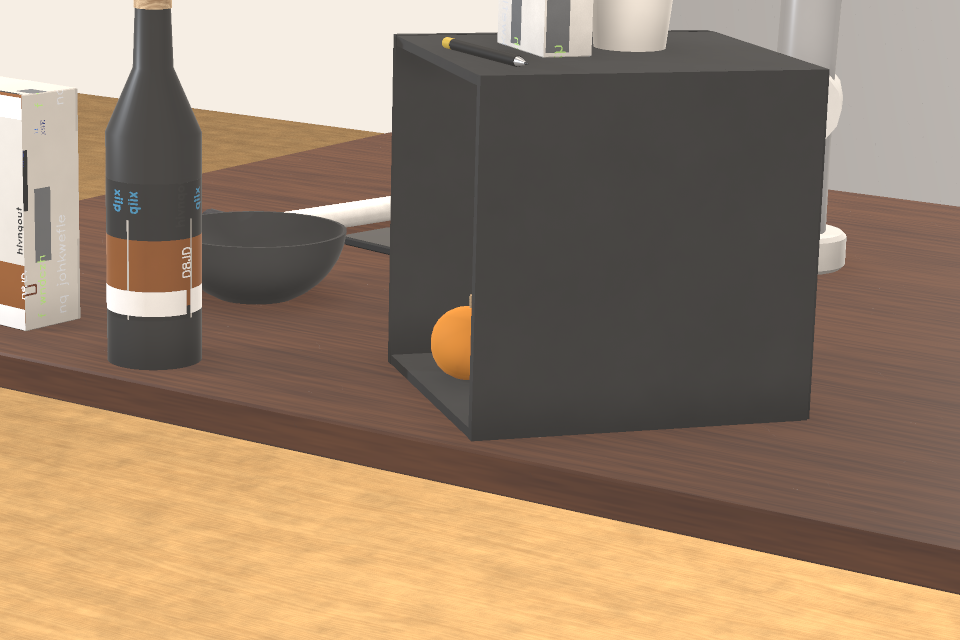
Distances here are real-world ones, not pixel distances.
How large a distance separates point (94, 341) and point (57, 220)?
0.372ft

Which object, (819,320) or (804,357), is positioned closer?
(804,357)

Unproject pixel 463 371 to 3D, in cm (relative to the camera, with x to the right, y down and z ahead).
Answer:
(-1.3, 4.0, 192.2)

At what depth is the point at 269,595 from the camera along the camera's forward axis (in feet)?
12.005

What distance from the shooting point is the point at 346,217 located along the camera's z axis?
2.526 m

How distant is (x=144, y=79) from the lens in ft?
6.372

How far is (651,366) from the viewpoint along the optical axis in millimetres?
1835

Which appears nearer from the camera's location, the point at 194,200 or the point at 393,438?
the point at 393,438

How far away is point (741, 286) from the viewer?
184.1cm

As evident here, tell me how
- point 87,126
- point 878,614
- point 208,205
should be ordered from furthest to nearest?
1. point 87,126
2. point 878,614
3. point 208,205

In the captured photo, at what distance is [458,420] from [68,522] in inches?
87.95

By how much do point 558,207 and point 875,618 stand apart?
6.515 feet

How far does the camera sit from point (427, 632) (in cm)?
352.8

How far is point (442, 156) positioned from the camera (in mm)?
1987

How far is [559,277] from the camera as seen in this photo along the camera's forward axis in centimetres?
179.7

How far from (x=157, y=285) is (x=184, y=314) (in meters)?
0.034

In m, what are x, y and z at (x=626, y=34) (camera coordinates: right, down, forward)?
(0.111, -0.217, 1.889)
